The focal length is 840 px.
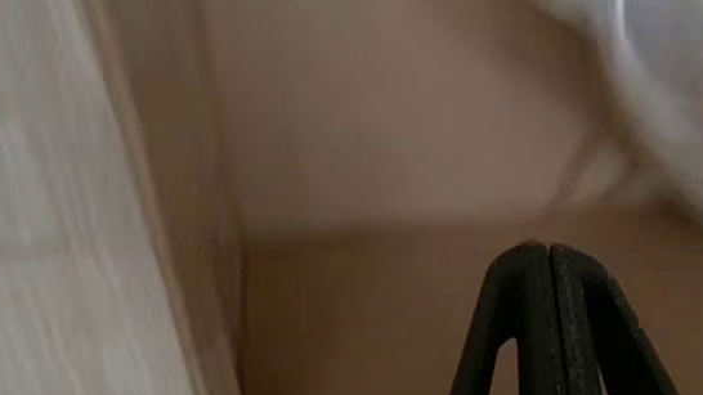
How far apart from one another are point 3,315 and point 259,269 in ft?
0.325

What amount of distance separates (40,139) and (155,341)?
3.38 inches

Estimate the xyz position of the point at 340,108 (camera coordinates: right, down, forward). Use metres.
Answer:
(-0.003, -0.029, 0.294)

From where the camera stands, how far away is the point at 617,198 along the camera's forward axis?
30.1 centimetres

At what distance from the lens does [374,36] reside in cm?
28.3

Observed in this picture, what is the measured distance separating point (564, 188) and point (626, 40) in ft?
0.279

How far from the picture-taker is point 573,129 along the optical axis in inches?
11.69

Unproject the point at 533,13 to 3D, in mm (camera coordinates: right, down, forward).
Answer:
(60, -60, 280)

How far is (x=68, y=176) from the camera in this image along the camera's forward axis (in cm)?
30.2

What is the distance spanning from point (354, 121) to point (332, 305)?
69 millimetres

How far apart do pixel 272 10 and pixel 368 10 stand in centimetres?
3.0

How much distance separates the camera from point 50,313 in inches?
12.69

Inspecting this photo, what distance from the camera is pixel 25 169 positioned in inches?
11.80

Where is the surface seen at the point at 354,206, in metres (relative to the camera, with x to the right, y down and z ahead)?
(0.002, 0.004, 0.308)

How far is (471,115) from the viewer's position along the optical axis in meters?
0.297

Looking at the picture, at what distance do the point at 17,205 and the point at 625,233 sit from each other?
0.676 feet

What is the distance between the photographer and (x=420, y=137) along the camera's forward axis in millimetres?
299

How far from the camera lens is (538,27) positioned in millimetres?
282
